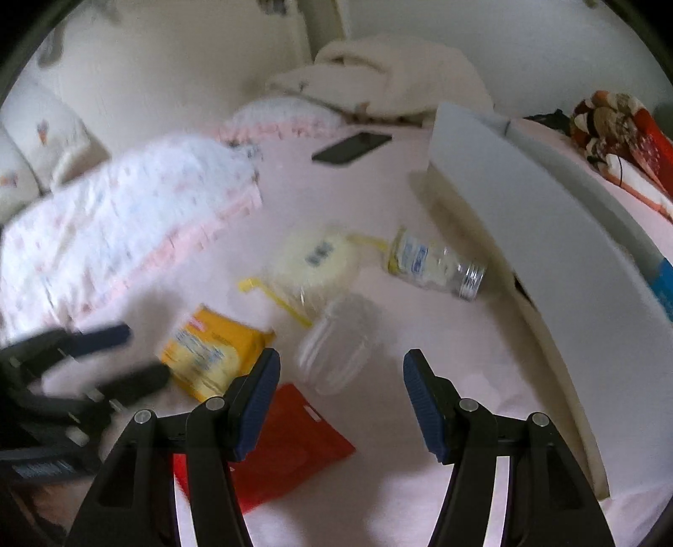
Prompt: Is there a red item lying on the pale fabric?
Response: Yes, there is.

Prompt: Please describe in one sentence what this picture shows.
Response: A black robotic gripper is positioned above a bed-like surface covered in pale pink fabric, on which several small packaged items lie beside a large white box.

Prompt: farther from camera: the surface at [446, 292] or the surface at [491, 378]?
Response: The surface at [446, 292].

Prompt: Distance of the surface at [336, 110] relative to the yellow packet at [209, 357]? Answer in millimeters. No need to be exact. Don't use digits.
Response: Six hundred thirty-four millimetres.

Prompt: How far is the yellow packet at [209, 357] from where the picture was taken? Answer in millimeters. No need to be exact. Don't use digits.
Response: One hundred seventy millimetres.

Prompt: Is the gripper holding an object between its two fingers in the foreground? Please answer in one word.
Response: No

